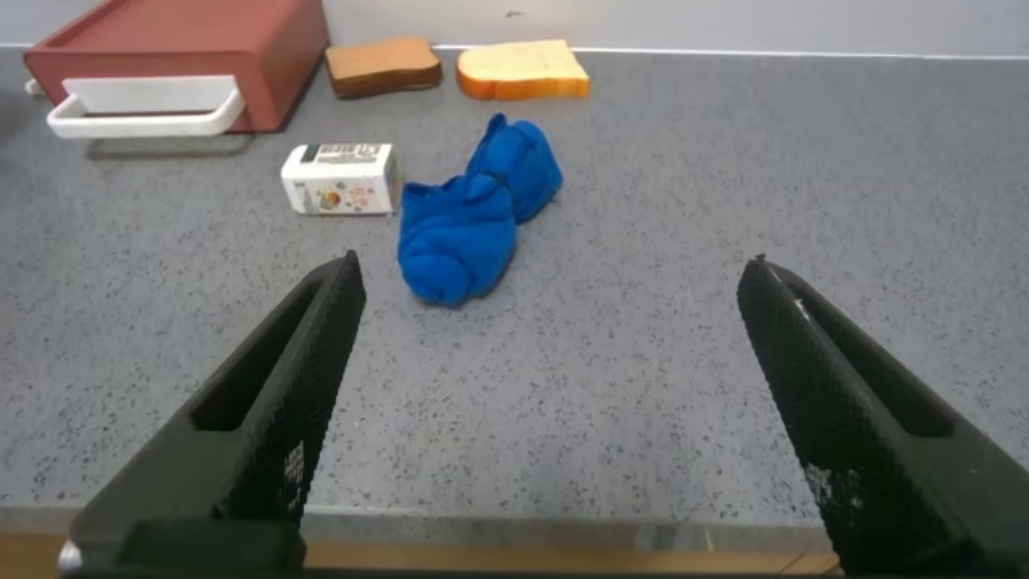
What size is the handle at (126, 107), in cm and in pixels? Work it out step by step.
Physical size: about 15.5 cm
Edges: (55, 109), (244, 105)
Size in the image = sqrt((244 - 55)^2 + (109 - 105)^2) = 189 px
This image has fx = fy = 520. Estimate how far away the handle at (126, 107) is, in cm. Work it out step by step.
Distance from the camera = focal length * physical size / size in the image = 520 * 15.5 / 189 = 42.6 cm
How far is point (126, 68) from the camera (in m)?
0.44
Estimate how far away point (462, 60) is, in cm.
55.7
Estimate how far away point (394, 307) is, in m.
0.34
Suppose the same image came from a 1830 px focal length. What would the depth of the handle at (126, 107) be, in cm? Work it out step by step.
Distance from the camera = focal length * physical size / size in the image = 1830 * 15.5 / 189 = 150.1 cm
